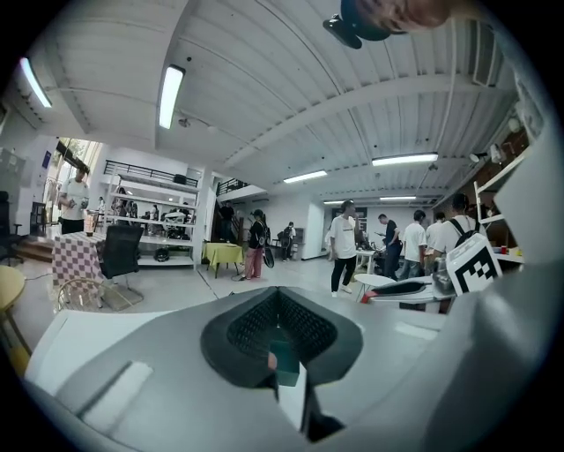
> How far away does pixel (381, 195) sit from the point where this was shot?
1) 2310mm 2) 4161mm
2
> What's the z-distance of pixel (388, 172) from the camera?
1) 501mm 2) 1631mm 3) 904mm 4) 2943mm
4
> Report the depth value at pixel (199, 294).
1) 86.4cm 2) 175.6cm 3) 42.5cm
2
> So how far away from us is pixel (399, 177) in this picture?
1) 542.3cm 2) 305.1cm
2
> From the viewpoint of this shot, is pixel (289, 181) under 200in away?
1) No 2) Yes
2
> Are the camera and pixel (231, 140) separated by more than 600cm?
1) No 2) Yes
1
